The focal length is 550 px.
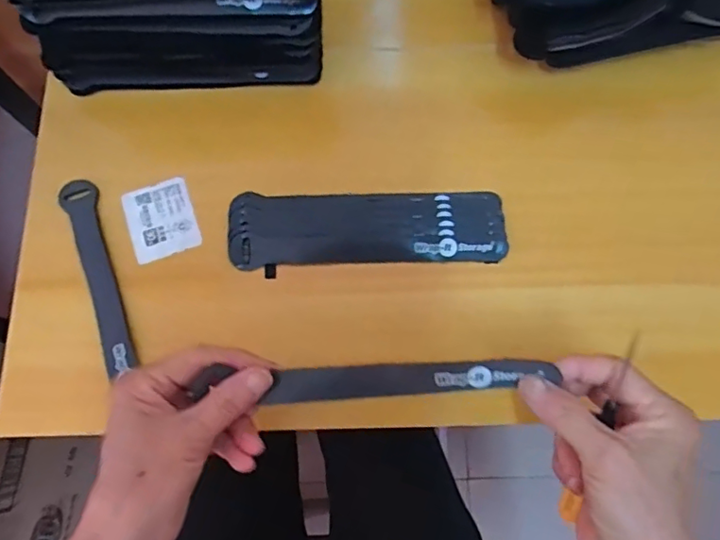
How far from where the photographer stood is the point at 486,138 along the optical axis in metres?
0.439

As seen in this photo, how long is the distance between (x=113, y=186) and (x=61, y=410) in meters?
0.168

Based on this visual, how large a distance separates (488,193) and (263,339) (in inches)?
7.83

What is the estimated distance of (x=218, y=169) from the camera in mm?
441

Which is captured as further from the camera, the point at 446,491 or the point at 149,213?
the point at 446,491

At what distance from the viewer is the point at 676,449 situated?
10.56 inches

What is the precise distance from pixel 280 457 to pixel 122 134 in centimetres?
30.8

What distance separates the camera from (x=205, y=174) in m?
0.437

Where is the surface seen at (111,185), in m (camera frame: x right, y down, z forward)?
(-0.191, -0.065, 0.423)

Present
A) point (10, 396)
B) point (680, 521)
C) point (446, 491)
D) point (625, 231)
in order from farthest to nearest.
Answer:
point (446, 491) → point (625, 231) → point (10, 396) → point (680, 521)

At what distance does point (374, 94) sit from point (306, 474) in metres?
0.414

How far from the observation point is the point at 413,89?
0.457 m

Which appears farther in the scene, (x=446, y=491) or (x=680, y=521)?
(x=446, y=491)

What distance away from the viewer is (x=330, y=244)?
1.349 ft

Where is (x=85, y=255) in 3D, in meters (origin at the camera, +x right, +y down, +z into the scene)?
(-0.201, -0.011, 0.404)

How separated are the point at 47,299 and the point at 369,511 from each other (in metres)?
0.320

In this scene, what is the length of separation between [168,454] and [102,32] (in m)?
0.305

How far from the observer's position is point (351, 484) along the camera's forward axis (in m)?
0.500

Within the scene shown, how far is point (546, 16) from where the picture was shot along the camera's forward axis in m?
0.379

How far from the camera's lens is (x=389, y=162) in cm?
44.4

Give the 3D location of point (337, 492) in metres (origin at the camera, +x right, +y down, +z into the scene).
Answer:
(-0.020, 0.202, 0.500)

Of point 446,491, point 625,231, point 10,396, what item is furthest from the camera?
point 446,491

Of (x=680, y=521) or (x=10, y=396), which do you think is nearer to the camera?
(x=680, y=521)
